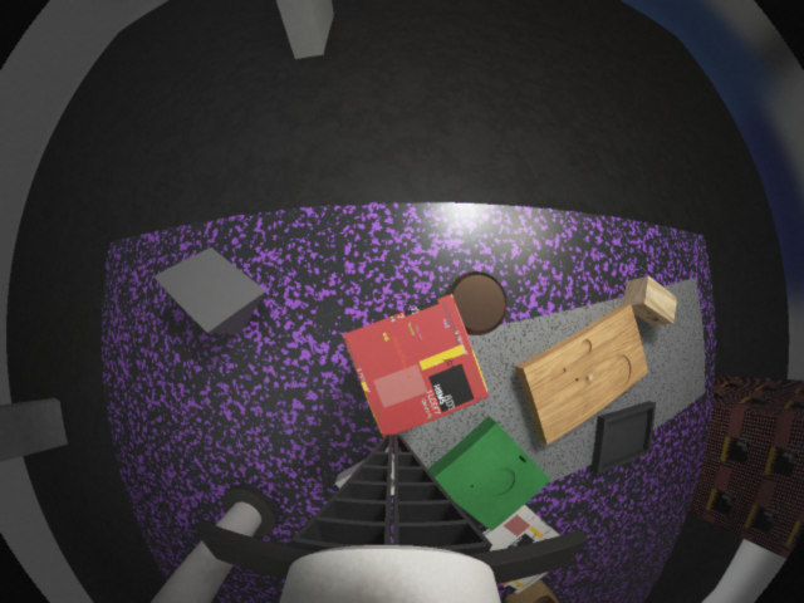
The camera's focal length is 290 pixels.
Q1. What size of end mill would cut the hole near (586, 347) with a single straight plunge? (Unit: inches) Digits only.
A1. 0.8

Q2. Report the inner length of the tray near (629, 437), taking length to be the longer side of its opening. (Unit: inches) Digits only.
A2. 4.6

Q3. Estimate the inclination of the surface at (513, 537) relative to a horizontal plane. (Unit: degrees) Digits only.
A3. 0

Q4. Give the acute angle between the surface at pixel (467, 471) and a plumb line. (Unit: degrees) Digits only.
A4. 90

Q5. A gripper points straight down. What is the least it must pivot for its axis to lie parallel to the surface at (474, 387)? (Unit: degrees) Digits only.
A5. 90

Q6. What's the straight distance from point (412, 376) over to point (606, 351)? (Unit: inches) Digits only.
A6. 12.9

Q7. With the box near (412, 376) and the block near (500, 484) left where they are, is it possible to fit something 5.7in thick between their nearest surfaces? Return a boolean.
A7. false

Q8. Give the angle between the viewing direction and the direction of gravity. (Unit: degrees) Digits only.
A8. 6

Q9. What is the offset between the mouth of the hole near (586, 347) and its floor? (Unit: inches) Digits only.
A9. 0.2

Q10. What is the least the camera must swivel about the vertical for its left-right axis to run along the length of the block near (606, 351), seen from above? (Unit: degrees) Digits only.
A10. 22

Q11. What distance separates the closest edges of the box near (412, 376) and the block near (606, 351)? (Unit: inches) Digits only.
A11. 3.9

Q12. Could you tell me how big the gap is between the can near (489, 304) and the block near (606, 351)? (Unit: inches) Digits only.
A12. 3.5

